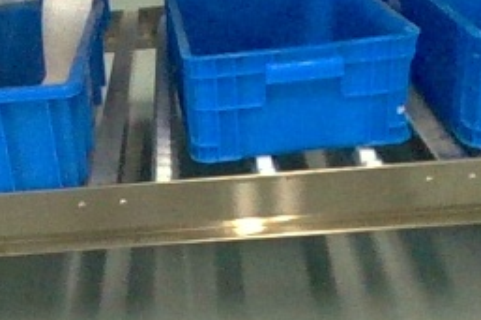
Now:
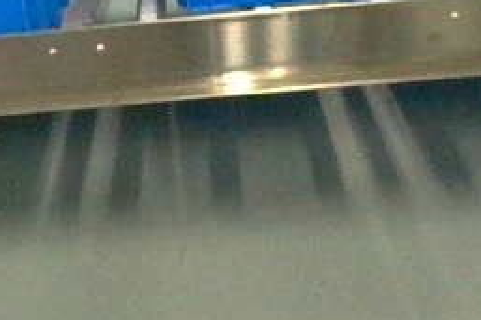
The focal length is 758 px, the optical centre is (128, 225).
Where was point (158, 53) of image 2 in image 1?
[174, 205]
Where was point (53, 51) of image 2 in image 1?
[81, 204]
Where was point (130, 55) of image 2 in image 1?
[148, 206]
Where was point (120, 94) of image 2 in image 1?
[140, 235]
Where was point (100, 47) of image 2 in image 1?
[122, 201]
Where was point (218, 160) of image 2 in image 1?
[223, 260]
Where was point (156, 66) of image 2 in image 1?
[171, 216]
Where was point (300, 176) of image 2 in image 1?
[297, 280]
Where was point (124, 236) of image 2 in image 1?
out of view
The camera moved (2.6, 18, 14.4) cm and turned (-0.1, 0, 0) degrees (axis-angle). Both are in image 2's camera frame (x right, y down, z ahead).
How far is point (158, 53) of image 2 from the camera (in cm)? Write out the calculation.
Same point in image 1: (174, 205)
Lens distortion: small
Without the rotation = (174, 205) rotated by (0.1, 0, 0) degrees = (174, 204)
Shift in y = 204 − 53 = 151 px
Pixels from centre = 204 − 225 = -21 px
Depth = (focal length × move down − pixels from centre × move ahead) / shift = (758 × 18 − (-21) × 14.4) / 151 = (13644 − (-302.4)) / 151 = 13946.4 / 151 = 92.4 cm
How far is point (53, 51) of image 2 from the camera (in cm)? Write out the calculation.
Same point in image 1: (81, 204)
Lens distortion: small
Without the rotation = (81, 204) rotated by (0.1, 0, 0) degrees = (81, 203)
Shift in y = 203 − 51 = 152 px
Pixels from centre = 203 − 225 = -22 px
Depth = (focal length × move down − pixels from centre × move ahead) / shift = (758 × 18 − (-22) × 14.4) / 152 = (13644 − (-316.8)) / 152 = 13960.8 / 152 = 91.8 cm
